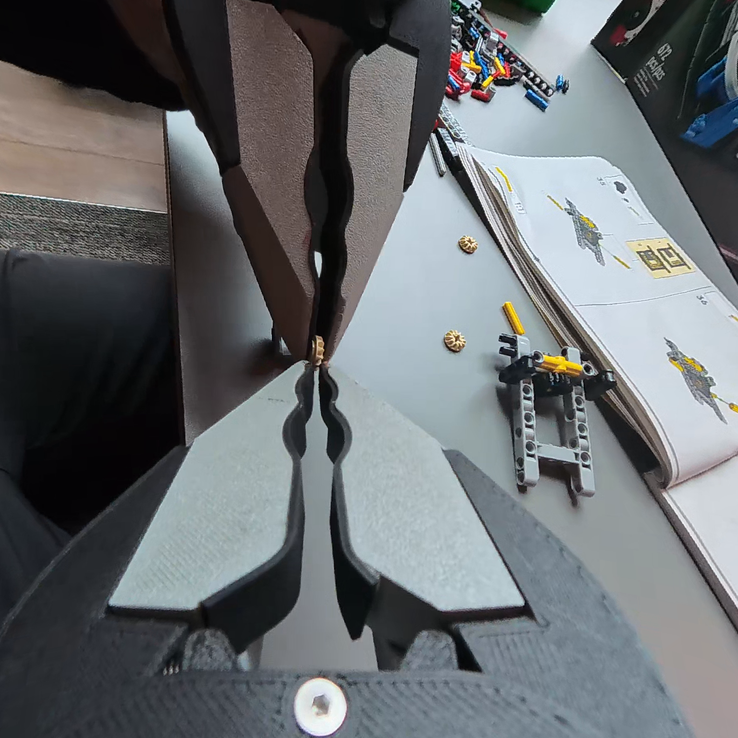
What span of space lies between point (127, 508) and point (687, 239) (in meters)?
0.511

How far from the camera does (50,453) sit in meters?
0.280

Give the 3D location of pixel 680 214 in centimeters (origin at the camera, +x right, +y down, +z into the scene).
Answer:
(28.4, -13.8, 46.4)

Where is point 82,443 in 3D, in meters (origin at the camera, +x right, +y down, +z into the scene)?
(-0.217, 0.058, 0.297)

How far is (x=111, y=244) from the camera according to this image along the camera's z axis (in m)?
0.960

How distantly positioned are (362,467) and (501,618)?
3.7 cm

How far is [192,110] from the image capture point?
7.11 inches

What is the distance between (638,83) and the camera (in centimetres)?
55.8

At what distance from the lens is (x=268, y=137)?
131mm

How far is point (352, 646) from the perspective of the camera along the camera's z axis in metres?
0.158

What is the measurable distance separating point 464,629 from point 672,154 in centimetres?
59.3

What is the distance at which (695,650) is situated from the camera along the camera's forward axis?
0.224m

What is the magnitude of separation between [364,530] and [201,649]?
0.032m

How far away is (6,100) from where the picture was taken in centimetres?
103.2

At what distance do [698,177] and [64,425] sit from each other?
0.612 m

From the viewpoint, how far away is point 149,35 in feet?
0.586

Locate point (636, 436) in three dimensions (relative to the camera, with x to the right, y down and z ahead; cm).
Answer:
(15.9, 4.5, 28.6)
